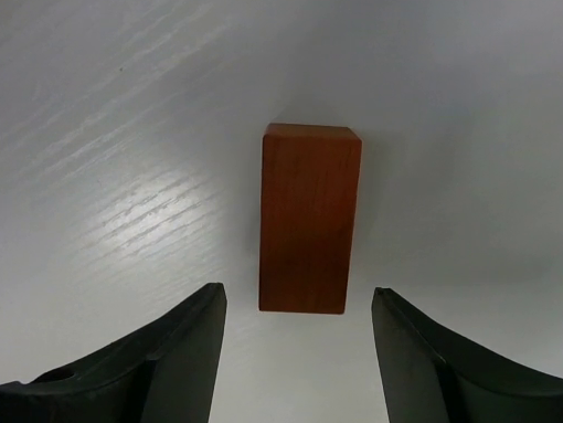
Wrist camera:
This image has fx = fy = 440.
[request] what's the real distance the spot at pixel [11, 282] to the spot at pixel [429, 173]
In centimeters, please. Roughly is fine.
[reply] 17
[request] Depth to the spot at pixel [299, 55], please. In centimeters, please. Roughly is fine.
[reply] 15
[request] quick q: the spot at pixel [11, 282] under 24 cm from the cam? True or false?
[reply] True
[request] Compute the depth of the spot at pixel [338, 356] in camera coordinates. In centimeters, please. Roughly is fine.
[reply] 18
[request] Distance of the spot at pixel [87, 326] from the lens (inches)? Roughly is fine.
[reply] 7
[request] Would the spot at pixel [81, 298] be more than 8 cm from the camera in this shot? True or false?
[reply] True
